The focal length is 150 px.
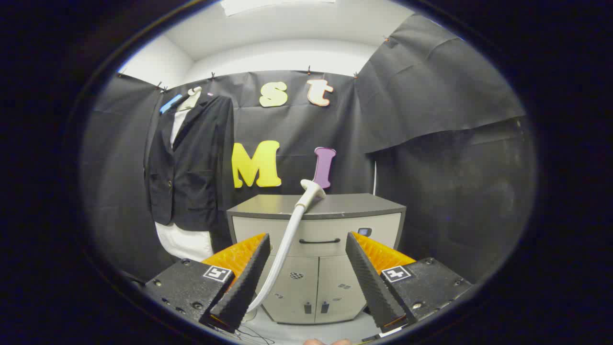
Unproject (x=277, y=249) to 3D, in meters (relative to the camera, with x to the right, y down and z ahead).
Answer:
(-0.100, 0.253, 0.400)

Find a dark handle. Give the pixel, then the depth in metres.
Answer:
[319,241], 0.400 metres

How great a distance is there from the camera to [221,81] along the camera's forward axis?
85.7 cm

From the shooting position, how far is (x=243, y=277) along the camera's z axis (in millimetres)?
66

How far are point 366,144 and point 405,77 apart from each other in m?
0.552

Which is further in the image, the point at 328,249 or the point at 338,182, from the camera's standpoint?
the point at 338,182

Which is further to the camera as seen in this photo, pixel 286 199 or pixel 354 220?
pixel 286 199

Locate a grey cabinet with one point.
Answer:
(354, 206)

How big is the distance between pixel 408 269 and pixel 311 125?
100.1 centimetres

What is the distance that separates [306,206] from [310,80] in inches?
41.63

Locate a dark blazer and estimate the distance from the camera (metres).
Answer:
[191,163], 0.427 metres

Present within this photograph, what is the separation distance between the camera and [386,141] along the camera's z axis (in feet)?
2.330

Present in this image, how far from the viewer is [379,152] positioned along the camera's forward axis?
0.892 m

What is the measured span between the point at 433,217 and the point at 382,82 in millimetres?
802

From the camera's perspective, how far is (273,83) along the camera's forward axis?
36.10 inches

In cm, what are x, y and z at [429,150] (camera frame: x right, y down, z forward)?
(47.2, -11.3, 47.2)

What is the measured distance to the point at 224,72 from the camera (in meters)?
0.866

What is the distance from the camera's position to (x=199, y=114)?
1.460ft

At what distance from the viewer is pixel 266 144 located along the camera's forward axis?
90.0 cm

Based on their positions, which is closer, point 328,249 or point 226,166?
point 328,249
